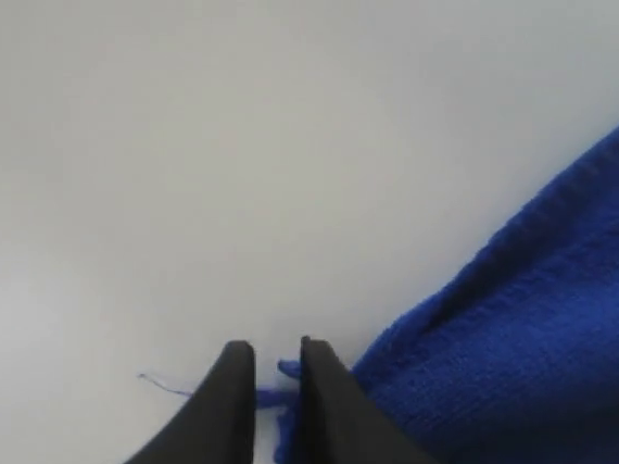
I'm trying to aim at the towel @ (510,358) — tell me the sideways and up/down shift. -> 48 millimeters right / 10 millimeters up
